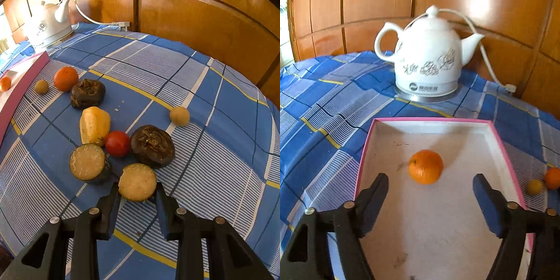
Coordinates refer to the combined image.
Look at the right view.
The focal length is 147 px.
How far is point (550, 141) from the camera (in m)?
0.268
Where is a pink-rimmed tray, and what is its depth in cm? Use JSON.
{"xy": [431, 119], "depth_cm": 22.4}
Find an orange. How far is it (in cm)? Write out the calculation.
Pixel: (425, 166)
Edges: (417, 183), (432, 150)
Apparent span = sqrt((432 - 417)**2 + (183 - 150)**2) = 36 px
Physical span ~ 4.1 cm
Depth = focal length * physical span / apparent span = 147 * 4.1 / 36 = 16.7 cm
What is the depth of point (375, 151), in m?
0.199
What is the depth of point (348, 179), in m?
0.162
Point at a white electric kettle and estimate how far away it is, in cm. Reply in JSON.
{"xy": [427, 59], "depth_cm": 23.8}
